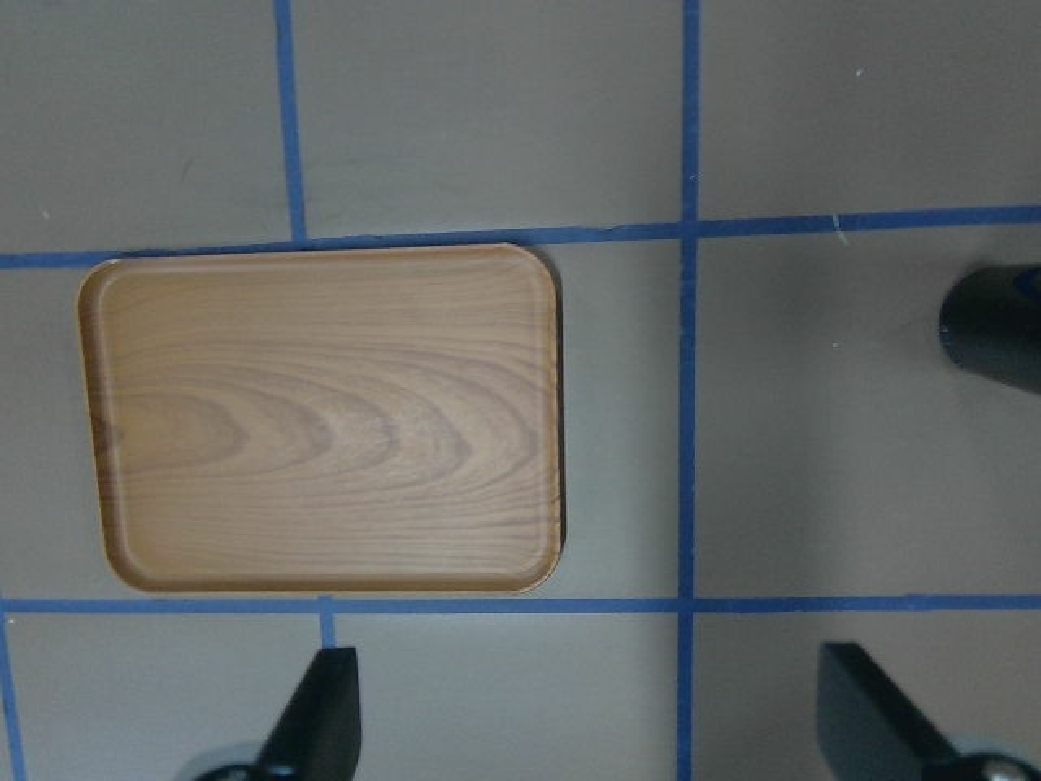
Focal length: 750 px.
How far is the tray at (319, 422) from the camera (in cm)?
49.8
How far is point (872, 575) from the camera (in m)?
0.478
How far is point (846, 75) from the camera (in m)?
0.433
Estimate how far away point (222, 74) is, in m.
0.461
